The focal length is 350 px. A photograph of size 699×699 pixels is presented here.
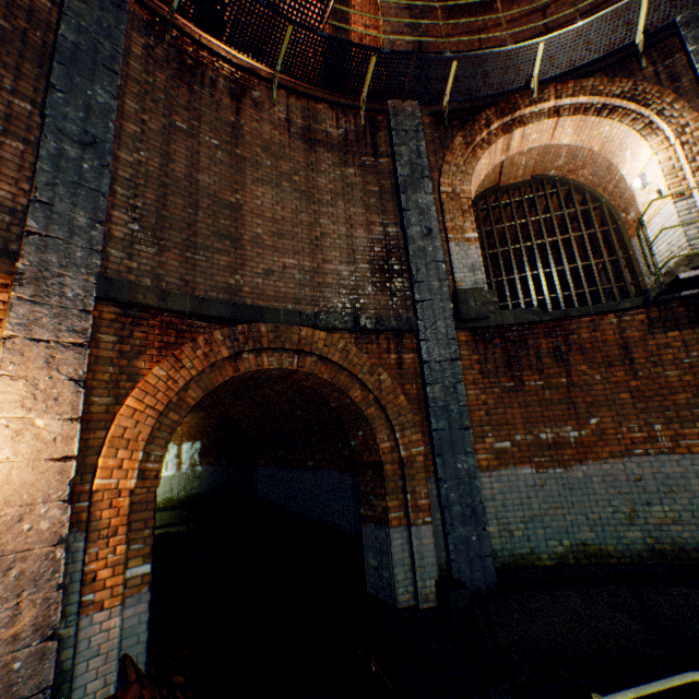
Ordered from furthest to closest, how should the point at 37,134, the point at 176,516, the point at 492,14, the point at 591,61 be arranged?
the point at 176,516 → the point at 492,14 → the point at 591,61 → the point at 37,134

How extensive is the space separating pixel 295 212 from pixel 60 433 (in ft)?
15.6

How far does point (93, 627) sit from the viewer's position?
337 cm

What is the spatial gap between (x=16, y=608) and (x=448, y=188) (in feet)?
27.6

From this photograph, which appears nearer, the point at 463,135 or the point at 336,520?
the point at 463,135

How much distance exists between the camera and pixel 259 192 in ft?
19.9

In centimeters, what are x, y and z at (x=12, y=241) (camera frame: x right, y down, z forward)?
(-351, -112, 364)

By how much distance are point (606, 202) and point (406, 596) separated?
33.7ft

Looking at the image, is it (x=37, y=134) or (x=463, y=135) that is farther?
(x=463, y=135)

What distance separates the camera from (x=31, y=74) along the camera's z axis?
4.10 m

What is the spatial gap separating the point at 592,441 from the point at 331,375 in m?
4.48

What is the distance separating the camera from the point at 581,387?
6.04 meters

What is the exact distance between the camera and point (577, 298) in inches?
612

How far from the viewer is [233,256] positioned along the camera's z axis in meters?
5.49

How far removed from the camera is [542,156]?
9148 millimetres

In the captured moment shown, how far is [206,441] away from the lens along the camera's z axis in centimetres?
1817

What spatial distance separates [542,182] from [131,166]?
10.00 m

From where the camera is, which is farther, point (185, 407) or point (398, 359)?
point (398, 359)

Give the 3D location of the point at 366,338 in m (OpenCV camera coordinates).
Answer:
(0.30, -0.20, 6.16)

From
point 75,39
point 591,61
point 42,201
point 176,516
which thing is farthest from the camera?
point 176,516

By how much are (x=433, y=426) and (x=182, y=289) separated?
14.3 ft

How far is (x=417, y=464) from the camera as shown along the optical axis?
18.6 ft

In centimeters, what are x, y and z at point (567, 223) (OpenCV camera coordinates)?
(581, -336, 931)
